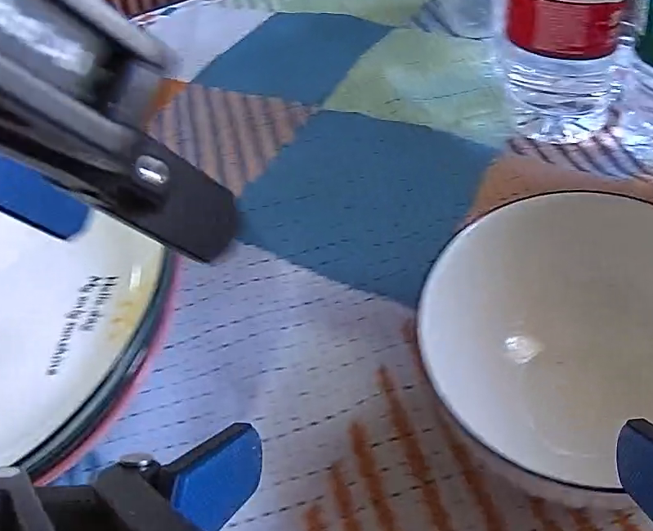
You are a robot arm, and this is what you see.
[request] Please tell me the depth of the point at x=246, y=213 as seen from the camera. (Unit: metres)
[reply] 0.340 metres
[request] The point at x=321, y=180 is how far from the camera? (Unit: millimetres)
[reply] 351 millimetres
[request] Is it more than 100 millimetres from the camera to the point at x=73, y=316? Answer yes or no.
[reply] Yes
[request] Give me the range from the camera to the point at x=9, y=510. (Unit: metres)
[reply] 0.078 metres
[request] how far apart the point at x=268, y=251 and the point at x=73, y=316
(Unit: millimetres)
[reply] 105 millimetres
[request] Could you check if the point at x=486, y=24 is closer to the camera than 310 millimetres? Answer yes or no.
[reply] No
